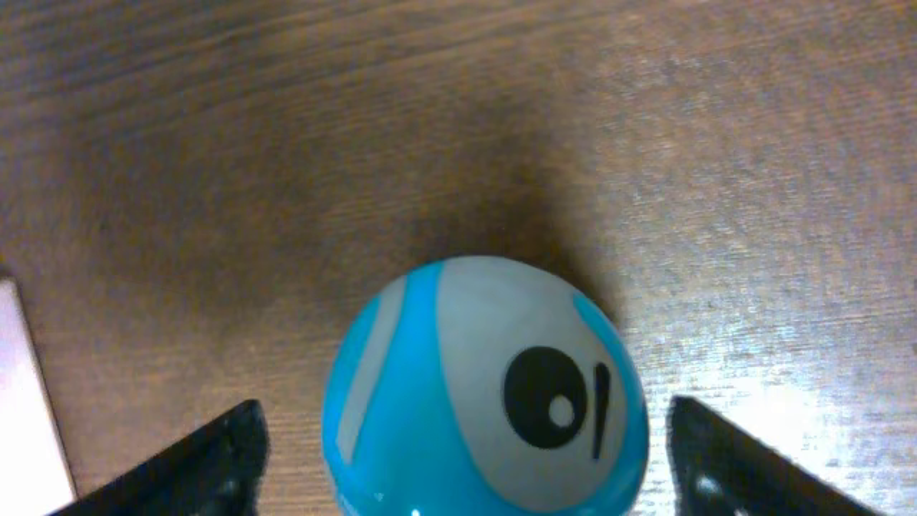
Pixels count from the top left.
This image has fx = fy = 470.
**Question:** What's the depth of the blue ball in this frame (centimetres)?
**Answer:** 6.2

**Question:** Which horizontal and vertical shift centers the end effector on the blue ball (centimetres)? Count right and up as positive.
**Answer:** +0.4, +2.7

